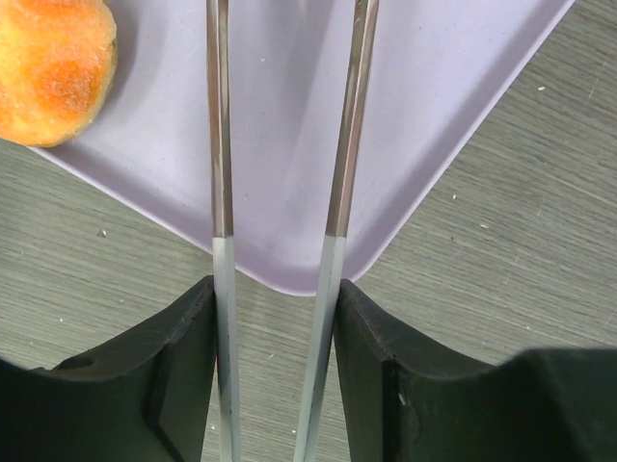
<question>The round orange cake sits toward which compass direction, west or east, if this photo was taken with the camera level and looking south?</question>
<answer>east</answer>
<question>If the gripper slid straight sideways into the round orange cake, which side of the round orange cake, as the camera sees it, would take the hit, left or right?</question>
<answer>right</answer>
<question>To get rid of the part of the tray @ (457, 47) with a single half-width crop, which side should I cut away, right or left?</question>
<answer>right</answer>
